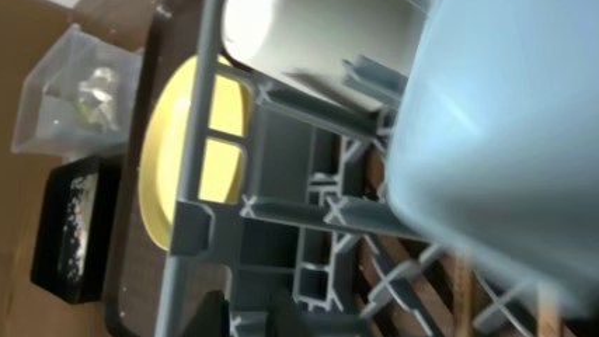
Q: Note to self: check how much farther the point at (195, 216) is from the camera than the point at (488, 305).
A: 43mm.
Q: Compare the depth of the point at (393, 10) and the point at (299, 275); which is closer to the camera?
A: The point at (393, 10).
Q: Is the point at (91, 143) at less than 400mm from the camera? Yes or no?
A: No.
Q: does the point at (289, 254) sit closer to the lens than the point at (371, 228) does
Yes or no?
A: No.
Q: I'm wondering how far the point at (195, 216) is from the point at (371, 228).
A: 110mm.
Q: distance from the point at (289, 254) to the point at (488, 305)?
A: 122mm.
